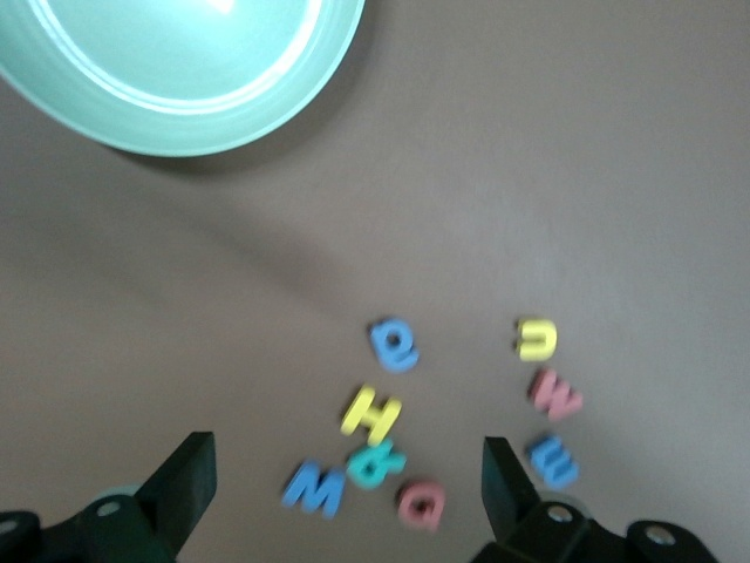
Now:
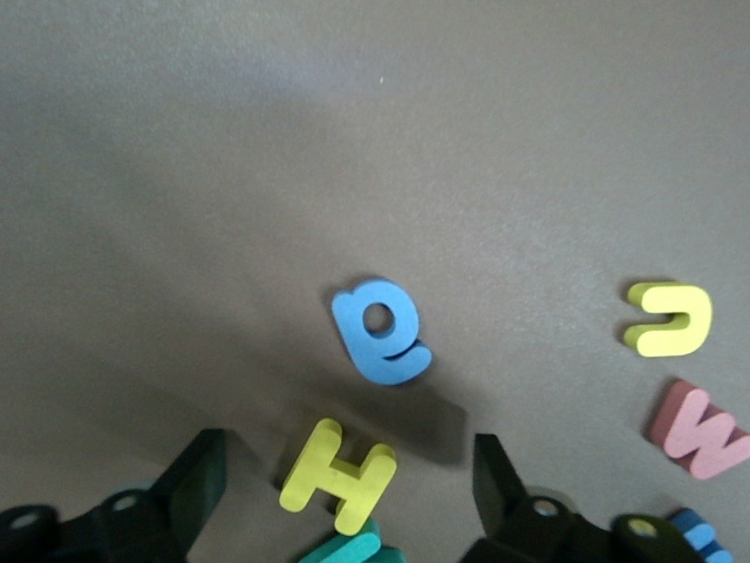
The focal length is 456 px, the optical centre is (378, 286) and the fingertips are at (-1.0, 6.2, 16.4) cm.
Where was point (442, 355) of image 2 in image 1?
[424, 357]
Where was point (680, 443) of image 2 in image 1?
[542, 402]
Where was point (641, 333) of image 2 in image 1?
[522, 349]
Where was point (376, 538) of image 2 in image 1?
[389, 446]
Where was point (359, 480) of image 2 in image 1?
[381, 417]
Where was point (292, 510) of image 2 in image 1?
[346, 435]
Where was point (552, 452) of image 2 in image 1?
[479, 406]
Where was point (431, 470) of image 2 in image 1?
[419, 412]
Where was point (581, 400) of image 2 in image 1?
[494, 380]
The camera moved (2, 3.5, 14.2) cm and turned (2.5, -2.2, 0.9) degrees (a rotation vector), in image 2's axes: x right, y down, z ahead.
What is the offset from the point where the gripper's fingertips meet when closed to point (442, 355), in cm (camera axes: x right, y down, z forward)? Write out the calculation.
Same point in image 1: (424, 357)
Lens distortion: small
With the camera's turn undone = (424, 357) rotated by (-2.5, 2.2, -0.9) degrees = (443, 377)
Parallax in y = 377 - 355 = 22 px
Pixels from centre = 377 - 286 = 91 px
Depth = (focal length · move down - pixels from centre · move ahead) / parallax = (456 · 3.5 - 91 · 14.2) / 22 = (1596 - 1292.2) / 22 = 303.8 / 22 = 13.8 cm
Right of the camera = (x - centre x) · depth / focal length = (442 - 378) · 13.8 / 456 = 1.9 cm
Down from the camera = (y - centre y) · depth / focal length = (355 - 286) · 13.8 / 456 = 2.1 cm
Offset = (right, down, depth) - fingertips = (1.9, 2.1, 13.8) - (-1.0, 6.2, 16.4) = (2.9, -4.1, -2.6) cm
Between the fingers? no
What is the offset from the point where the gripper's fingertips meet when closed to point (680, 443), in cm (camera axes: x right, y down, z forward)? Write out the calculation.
Same point in image 1: (542, 402)
Lens distortion: small
With the camera's turn undone = (542, 402) rotated by (-2.5, 2.2, -0.9) degrees = (566, 423)
Parallax in x = 566 - 680 = -114 px
Pixels from centre = 566 - 378 = 188 px
Depth = (focal length · move right - pixels from centre · move ahead) / parallax = (456 · 2 - 188 · 14.2) / (-114) = (912 - 2669.6) / (-114) = -1757.6 / (-114) = 15.4 cm
Right of the camera = (x - centre x) · depth / focal length = (680 - 378) · 15.4 / 456 = 10.2 cm
Down from the camera = (y - centre y) · depth / focal length = (443 - 286) · 15.4 / 456 = 5.3 cm
Offset = (right, down, depth) - fingertips = (10.2, 5.3, 15.4) - (-1.0, 6.2, 16.4) = (11.2, -0.9, -1.0) cm
Between the fingers? no
